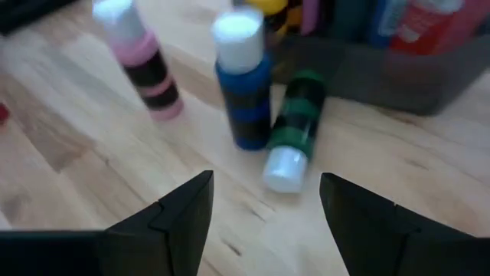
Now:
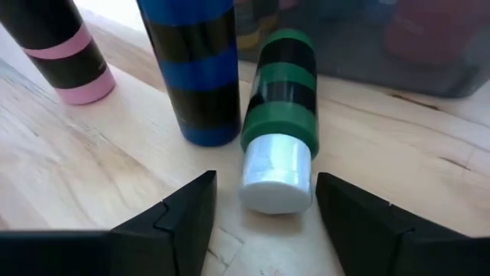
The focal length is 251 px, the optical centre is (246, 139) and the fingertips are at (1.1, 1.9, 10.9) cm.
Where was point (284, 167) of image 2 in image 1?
[287, 167]
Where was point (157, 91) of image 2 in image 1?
[212, 108]
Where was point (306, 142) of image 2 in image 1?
[304, 152]
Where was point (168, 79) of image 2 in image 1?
[230, 114]
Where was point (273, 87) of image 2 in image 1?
[290, 116]
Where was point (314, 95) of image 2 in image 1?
[316, 120]
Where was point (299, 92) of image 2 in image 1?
[307, 120]
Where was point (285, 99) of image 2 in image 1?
[296, 125]
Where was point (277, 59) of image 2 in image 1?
[296, 94]
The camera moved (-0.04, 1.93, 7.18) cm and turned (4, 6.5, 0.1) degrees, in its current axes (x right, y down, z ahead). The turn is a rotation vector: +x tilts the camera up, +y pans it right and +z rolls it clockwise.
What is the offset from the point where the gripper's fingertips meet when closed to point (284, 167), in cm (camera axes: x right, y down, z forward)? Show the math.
In image 1: (287, 167)
Lens distortion: small, but there's too little parallax to triangulate reliably
Depth ≈ 8.6 cm
Right of the camera = (x - centre x) * depth / focal length = (284 - 246) * 8.6 / 251 = 1.3 cm
Down from the camera = (y - centre y) * depth / focal length = (167 - 139) * 8.6 / 251 = 1.0 cm
From the fingertips = (right, down, depth) - fingertips = (1.3, 1.0, 8.6) - (1.1, 1.9, 10.9) = (0.2, -0.9, -2.3) cm
Would closing now pinch that exact spot? maybe
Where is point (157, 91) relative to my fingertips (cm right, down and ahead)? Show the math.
In image 1: (212, 108)
Lens distortion: small
Without the rotation = (212, 108) rotated by (-4, -6.5, -0.1) degrees = (183, 125)
Disparity in y = 125 - 91 = 34 px
Pixels from centre = 125 - 139 = -14 px
Depth = (focal length * move down - pixels from centre * move ahead) / disparity = (251 * 1.93 - (-14) * 7.18) / 34 = (484.43 - (-100.52)) / 34 = 584.95 / 34 = 17.2 cm
Right of the camera = (x - centre x) * depth / focal length = (157 - 246) * 17.2 / 251 = -6.1 cm
Down from the camera = (y - centre y) * depth / focal length = (91 - 139) * 17.2 / 251 = -3.3 cm
From the fingertips = (right, down, depth) - fingertips = (-6.1, -3.3, 17.2) - (1.1, 1.9, 10.9) = (-7.2, -5.2, 6.3) cm
Would closing now pinch that exact spot? no
